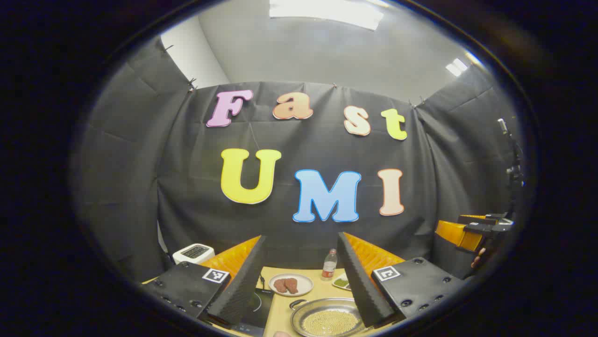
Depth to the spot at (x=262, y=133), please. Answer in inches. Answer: That's 33.0 inches.
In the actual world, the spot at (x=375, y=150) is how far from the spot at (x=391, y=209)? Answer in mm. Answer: I'd say 418 millimeters.
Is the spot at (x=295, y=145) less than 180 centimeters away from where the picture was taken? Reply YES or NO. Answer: YES
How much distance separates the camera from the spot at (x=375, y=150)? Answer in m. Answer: Somewhere near 0.812 meters.
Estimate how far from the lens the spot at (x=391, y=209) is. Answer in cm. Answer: That's 73.4 centimeters.
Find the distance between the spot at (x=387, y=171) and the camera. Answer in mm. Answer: The depth is 772 millimeters.
